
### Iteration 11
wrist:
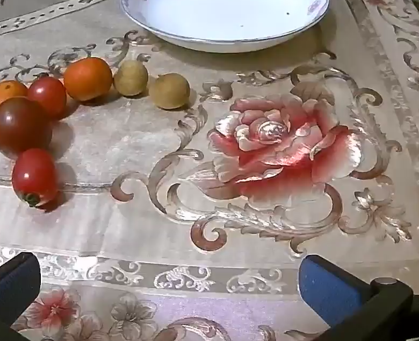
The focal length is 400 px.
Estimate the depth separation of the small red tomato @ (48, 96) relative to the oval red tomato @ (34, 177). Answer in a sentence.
The small red tomato @ (48, 96) sits 4.7 cm further back.

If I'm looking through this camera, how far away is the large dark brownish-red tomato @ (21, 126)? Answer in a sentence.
It's roughly 21.4 cm from the lens.

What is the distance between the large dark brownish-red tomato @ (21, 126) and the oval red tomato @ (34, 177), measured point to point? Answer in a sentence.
That's roughly 3.6 cm.

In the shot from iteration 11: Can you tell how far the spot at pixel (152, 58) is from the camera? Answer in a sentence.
It's about 30.2 cm away.


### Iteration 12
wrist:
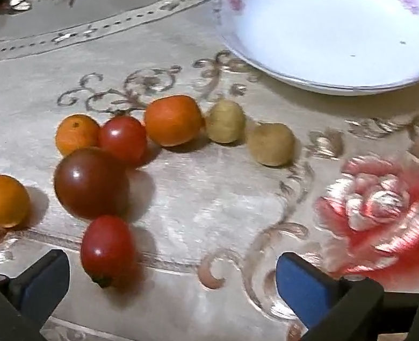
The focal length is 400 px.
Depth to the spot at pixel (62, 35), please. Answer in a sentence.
The spot at pixel (62, 35) sits about 32.5 cm away.

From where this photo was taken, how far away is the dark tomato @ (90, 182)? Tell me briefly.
Somewhere near 19.0 cm.

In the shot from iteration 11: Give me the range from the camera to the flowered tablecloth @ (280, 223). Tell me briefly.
Roughly 20.8 cm.

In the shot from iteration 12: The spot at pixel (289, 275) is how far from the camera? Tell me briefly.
Around 11.9 cm.


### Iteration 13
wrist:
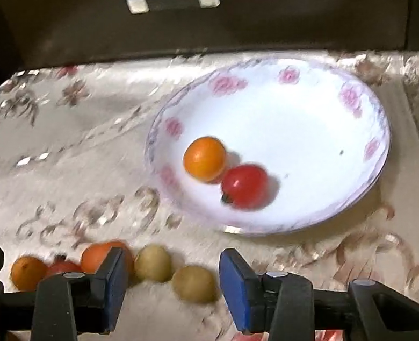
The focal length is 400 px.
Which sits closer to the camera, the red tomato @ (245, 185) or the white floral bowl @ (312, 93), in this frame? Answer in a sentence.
The red tomato is closest.

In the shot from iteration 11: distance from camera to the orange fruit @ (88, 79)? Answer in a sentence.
It's roughly 25.2 cm from the lens.


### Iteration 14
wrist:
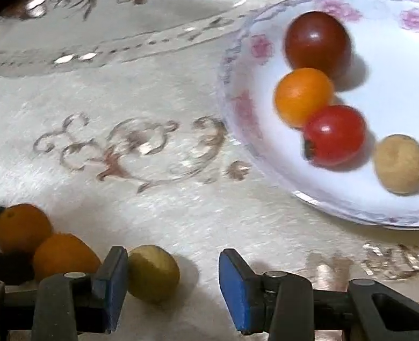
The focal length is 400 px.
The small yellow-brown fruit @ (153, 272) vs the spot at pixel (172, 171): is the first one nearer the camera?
Yes


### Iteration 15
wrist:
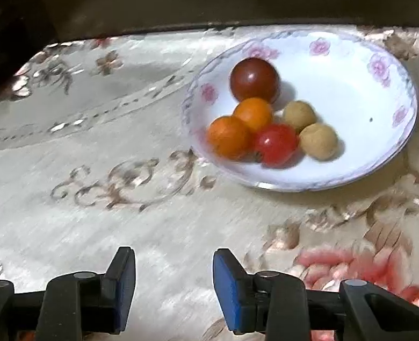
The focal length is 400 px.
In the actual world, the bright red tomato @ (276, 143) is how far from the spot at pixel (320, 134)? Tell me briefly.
Around 3.1 cm, point to point.

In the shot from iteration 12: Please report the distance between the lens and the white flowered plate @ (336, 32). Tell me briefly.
Somewhere near 27.7 cm.

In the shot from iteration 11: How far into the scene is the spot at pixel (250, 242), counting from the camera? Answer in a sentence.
The camera is 20.2 cm from the spot at pixel (250, 242).

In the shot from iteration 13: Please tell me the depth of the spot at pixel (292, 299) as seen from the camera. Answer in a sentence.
It's roughly 8.4 cm from the lens.

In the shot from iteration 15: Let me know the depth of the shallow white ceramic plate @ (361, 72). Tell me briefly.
Close to 30.6 cm.

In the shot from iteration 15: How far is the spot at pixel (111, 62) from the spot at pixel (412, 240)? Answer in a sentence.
My estimate is 34.5 cm.

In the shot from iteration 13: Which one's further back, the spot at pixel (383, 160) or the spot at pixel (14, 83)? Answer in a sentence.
The spot at pixel (14, 83) lies farther out.

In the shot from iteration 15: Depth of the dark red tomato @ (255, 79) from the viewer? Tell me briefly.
Roughly 29.3 cm.

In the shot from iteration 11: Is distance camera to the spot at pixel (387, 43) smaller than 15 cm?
No

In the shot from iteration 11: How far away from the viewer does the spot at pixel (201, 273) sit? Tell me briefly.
Looks like 19.2 cm.

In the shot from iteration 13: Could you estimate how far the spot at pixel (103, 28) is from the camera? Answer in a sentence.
I'd say 39.2 cm.

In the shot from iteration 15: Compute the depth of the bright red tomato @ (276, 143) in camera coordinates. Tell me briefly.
26.0 cm.

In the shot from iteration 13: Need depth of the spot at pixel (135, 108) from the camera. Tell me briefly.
Roughly 37.3 cm from the viewpoint.

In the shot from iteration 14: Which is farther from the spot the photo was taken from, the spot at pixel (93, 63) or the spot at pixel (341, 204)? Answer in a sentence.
The spot at pixel (93, 63) lies farther out.

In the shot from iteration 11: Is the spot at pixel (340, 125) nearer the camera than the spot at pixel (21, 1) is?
Yes

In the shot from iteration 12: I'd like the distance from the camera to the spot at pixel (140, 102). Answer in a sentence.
It's 26.5 cm away.

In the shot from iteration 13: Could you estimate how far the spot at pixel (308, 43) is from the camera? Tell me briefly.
36.0 cm.

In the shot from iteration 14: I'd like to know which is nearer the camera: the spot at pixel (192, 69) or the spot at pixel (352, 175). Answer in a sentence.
The closer one is the spot at pixel (352, 175).

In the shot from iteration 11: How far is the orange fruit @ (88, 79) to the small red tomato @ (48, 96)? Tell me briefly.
Close to 3.0 cm.

